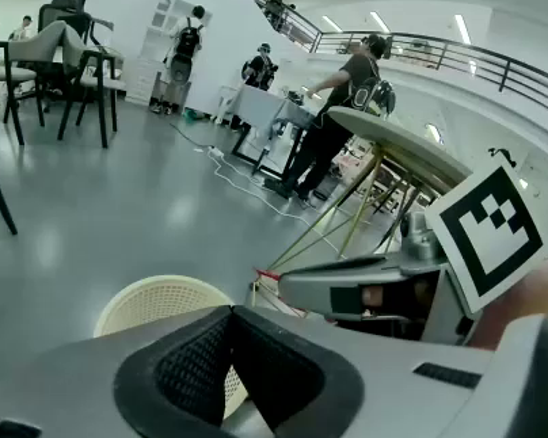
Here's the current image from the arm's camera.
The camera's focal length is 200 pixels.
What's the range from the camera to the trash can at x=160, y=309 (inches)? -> 15.3
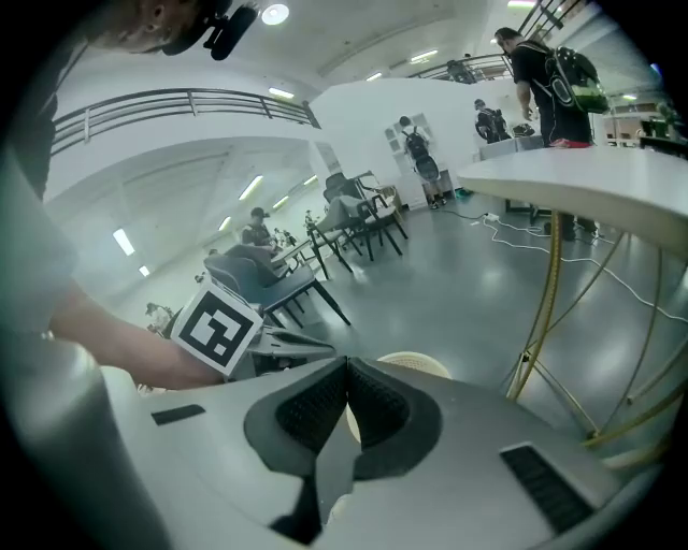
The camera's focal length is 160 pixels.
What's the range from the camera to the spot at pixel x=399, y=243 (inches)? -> 78.3
